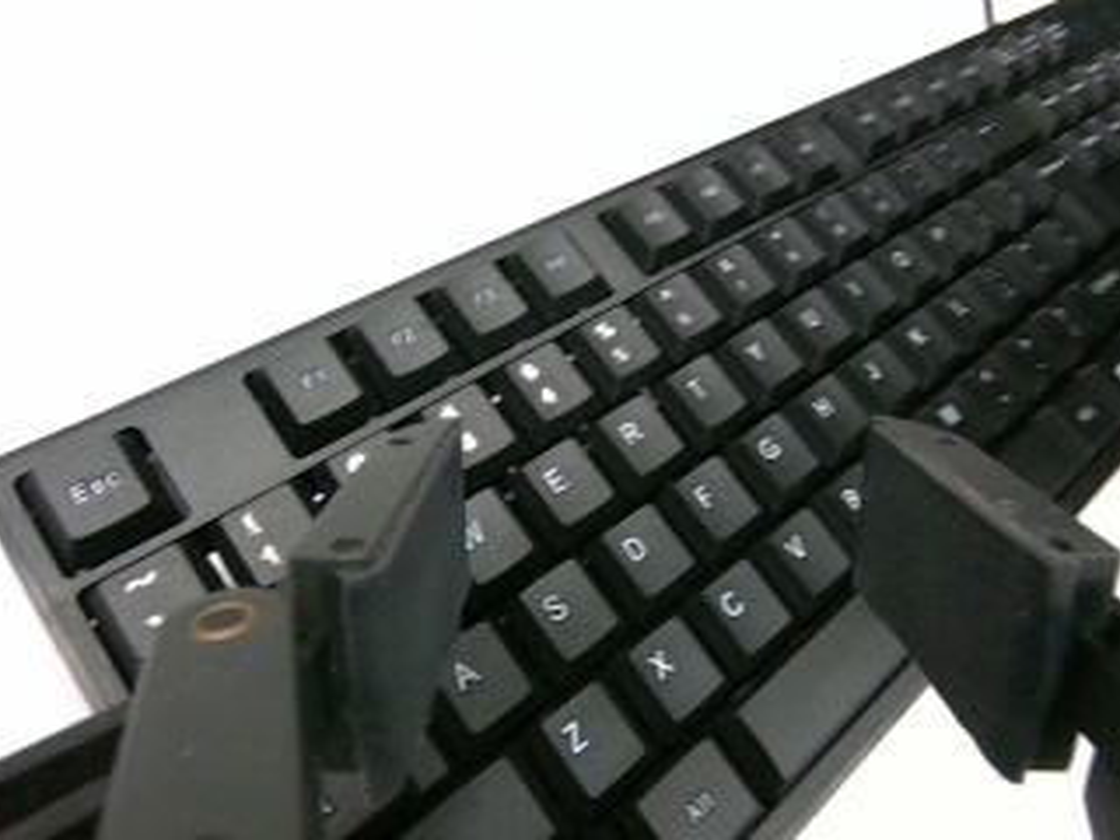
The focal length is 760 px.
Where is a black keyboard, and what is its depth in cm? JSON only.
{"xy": [866, 267], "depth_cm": 19.0}
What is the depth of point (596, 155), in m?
0.215
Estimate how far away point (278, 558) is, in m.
0.123
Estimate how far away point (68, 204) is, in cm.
16.5
